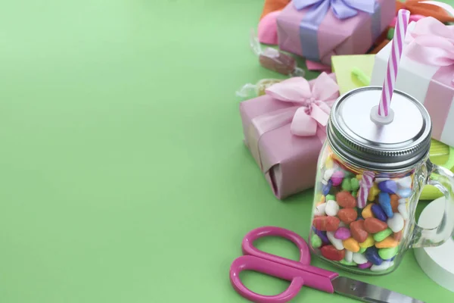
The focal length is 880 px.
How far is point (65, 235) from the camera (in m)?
0.695
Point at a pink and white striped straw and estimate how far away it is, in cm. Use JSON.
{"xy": [393, 62], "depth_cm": 58.7}
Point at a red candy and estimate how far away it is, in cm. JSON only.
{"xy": [326, 223], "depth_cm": 64.7}
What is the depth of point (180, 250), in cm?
68.2
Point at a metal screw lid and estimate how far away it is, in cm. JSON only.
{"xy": [379, 136], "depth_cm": 59.6}
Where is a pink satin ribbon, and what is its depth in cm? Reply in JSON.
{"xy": [307, 103], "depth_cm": 72.3}
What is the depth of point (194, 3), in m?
0.943
